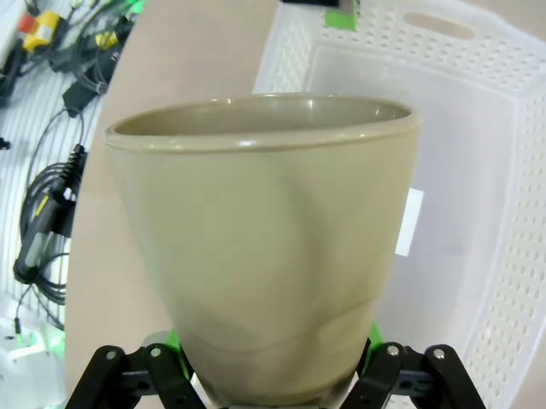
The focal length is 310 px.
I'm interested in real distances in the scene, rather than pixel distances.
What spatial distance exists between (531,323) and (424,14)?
0.690ft

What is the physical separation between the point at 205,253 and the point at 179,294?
0.018 metres

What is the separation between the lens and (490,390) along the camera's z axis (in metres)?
0.159

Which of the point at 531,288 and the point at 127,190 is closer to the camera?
the point at 127,190

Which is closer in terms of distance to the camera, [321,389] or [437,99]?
[321,389]

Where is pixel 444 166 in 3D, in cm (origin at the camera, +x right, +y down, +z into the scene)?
(13.8, -3.9, 22.5)

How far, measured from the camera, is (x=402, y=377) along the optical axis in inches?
3.36

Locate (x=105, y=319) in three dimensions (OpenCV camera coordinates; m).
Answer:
(-0.166, 0.103, 0.261)

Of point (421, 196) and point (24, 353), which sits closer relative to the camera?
point (421, 196)

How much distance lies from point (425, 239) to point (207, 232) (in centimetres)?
21.3

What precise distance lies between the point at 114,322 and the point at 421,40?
1.175ft

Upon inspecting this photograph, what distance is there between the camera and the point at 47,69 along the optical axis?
47.1cm

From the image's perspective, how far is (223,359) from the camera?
8.0cm

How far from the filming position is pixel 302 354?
7.7 cm

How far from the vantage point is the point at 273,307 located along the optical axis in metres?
0.067

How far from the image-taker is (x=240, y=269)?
6.1cm

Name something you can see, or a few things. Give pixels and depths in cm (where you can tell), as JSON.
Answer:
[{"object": "cup", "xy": [264, 239], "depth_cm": 5.7}, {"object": "basket", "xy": [529, 281]}]

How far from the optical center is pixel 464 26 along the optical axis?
147 millimetres
